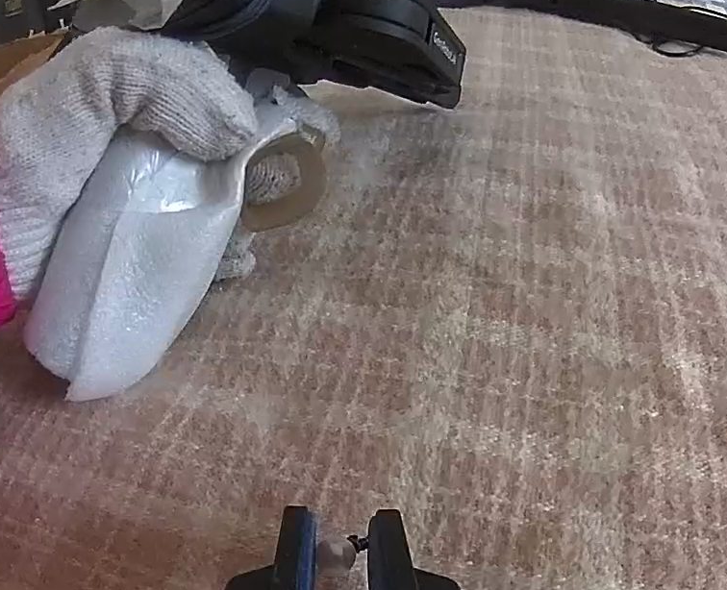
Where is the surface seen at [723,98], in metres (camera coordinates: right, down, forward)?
(0.228, -0.131, 0.312)

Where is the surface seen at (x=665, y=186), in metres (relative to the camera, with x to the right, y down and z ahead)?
(0.133, -0.051, 0.234)

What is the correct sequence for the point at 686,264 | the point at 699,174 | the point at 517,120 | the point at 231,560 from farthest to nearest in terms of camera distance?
1. the point at 517,120
2. the point at 699,174
3. the point at 686,264
4. the point at 231,560

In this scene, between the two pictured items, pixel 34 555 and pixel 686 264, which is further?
pixel 686 264

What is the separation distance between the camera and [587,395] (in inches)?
6.24

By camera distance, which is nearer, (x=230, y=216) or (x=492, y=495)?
(x=492, y=495)

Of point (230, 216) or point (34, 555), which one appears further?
point (230, 216)

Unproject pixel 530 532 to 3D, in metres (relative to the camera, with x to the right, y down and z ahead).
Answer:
(0.041, 0.056, 0.130)

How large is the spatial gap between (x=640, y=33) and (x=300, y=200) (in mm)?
368

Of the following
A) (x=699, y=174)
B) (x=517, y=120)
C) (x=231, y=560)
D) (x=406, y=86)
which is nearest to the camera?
(x=231, y=560)

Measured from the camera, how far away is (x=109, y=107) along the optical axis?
14.8cm

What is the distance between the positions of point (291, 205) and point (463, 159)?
9.0 centimetres

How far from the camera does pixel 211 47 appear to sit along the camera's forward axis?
0.159m

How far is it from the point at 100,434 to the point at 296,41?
133 mm

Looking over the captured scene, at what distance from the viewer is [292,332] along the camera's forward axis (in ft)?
0.615

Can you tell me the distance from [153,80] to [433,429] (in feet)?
0.399

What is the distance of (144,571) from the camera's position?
0.428ft

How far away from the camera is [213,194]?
0.573 feet

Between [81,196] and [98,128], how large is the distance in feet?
0.069

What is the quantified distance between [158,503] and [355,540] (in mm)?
55

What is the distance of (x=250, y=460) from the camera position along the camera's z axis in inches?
6.05

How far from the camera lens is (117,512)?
0.472ft

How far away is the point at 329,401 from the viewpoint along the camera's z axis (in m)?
0.166
